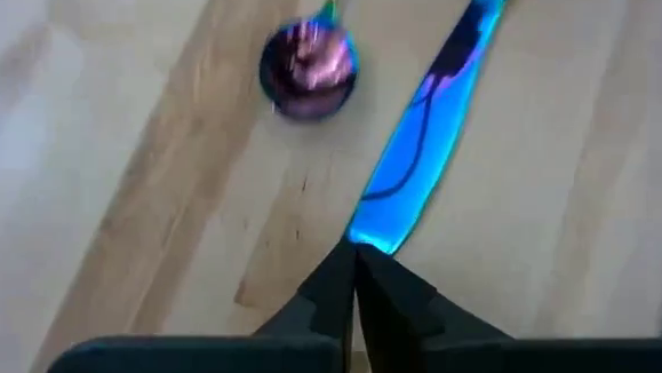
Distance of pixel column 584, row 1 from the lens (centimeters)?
Its depth is about 13.7 centimeters.
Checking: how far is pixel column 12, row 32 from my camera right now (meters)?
Estimated at 0.111 meters.
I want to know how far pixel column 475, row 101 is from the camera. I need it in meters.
The camera is 0.126 meters from pixel column 475, row 101.
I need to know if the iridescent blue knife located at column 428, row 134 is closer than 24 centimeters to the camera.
Yes.
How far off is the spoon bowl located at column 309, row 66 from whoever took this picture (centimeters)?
Close to 11.3 centimeters.
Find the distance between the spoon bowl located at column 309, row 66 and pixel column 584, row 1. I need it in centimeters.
My estimate is 10.6 centimeters.
